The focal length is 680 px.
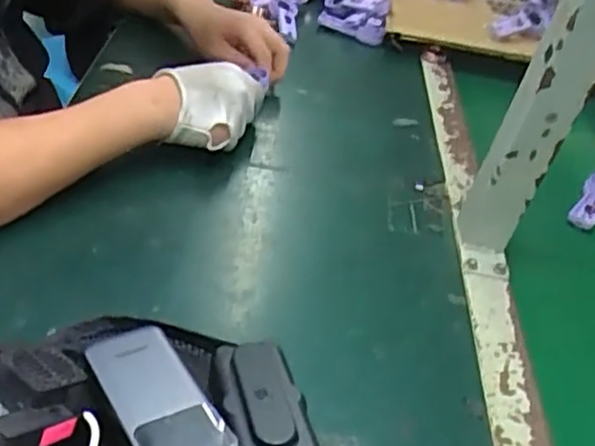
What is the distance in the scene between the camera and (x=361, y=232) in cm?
63.1

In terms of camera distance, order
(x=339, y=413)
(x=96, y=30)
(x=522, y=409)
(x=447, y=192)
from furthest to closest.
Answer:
(x=96, y=30), (x=447, y=192), (x=522, y=409), (x=339, y=413)

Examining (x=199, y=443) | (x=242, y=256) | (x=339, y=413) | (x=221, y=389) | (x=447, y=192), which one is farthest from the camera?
(x=447, y=192)

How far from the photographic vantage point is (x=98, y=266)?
535mm

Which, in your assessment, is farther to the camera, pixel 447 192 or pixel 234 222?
pixel 447 192

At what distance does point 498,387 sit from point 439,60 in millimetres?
550

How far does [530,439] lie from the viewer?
1.623ft

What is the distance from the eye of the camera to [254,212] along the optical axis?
61.6cm

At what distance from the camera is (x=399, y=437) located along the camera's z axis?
0.47 meters

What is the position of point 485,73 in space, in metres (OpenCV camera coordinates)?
(0.247, -0.199, 0.978)

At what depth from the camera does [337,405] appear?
471 millimetres

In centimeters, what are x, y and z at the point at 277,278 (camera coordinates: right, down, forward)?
(-1.8, 4.7, 58.0)

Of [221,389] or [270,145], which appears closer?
[221,389]

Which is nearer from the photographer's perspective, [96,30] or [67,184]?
[67,184]

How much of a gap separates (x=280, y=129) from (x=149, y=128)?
0.16 metres

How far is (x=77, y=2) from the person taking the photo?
3.416 feet

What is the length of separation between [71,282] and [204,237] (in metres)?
0.12

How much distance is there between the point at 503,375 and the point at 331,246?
6.77 inches

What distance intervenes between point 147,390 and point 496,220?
0.38 metres

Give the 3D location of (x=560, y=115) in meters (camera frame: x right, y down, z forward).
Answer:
(0.203, -0.084, 0.583)

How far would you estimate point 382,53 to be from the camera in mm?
963

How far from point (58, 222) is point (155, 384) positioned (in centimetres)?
22.5

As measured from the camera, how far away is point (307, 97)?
0.80 metres
